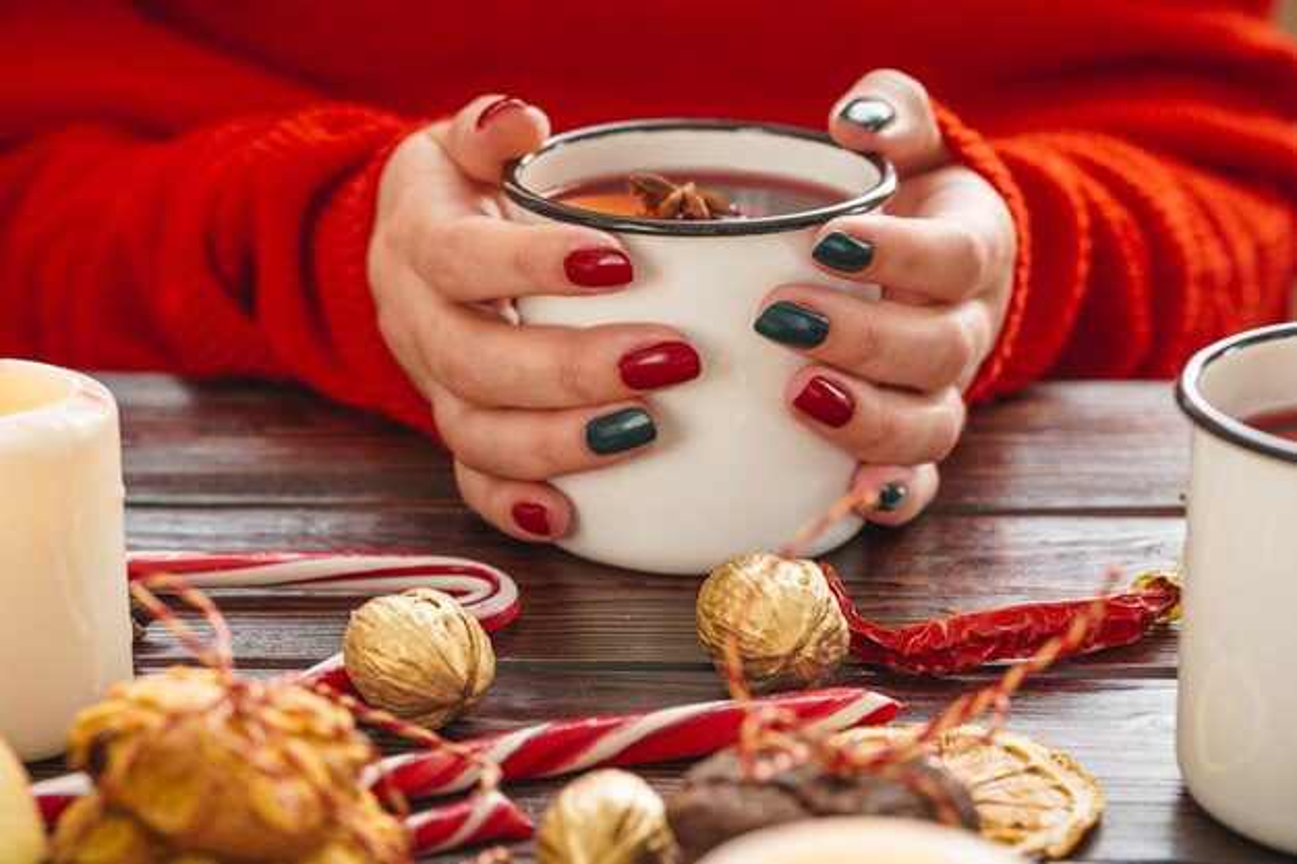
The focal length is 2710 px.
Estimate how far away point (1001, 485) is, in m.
0.646
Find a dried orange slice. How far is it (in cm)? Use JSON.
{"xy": [1014, 786], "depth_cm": 49.7}
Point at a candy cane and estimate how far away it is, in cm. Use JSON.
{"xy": [579, 744], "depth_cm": 51.0}
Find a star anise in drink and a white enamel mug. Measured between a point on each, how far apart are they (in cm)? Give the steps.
Star anise in drink: at (678, 199), depth ≈ 60.1 cm
White enamel mug: at (715, 307), depth ≈ 57.1 cm
Gap in the image plane ≈ 2.6 cm
Depth gap = 60.1 − 57.1 = 3.0 cm
Straight-line distance = √(gap in the image plane² + depth gap²) = √(2.6² + 3.0²) = 4.0 cm
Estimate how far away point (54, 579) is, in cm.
50.7
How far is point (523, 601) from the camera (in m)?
0.587
